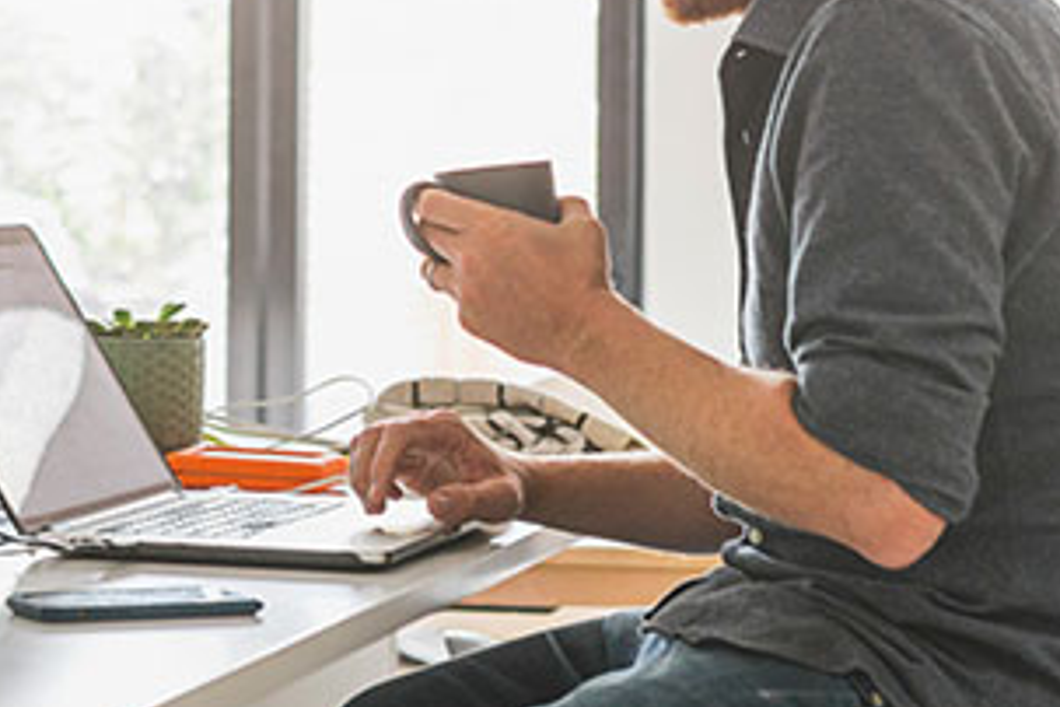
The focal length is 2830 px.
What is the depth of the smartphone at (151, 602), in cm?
177.1
